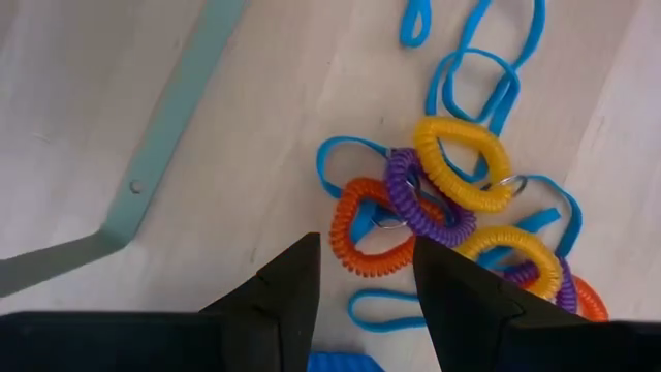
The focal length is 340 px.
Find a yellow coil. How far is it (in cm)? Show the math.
Location: (446, 128)
Edges: (417, 127), (510, 193)
Size in pixels = √((510 - 417)² + (193 - 127)²) = 114 px
True size ≈ 5.8 cm
Depth = focal length · true size / size in pixels = 340 · 5.8 / 114 = 17.3 cm
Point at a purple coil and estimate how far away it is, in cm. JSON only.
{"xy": [403, 165], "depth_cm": 15.6}
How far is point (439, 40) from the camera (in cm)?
17.1
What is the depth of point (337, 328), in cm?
17.4
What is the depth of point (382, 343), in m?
0.179
